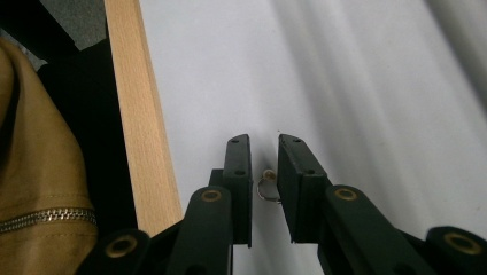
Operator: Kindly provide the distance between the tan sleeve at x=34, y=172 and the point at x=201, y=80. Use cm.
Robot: 12.2 centimeters
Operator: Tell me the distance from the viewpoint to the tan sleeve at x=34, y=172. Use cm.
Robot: 15.4 centimeters
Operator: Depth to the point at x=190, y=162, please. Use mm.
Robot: 119 millimeters
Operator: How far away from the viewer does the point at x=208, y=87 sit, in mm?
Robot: 126 millimeters
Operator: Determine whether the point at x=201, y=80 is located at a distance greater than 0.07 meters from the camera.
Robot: Yes
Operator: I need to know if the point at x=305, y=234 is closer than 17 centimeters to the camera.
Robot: Yes
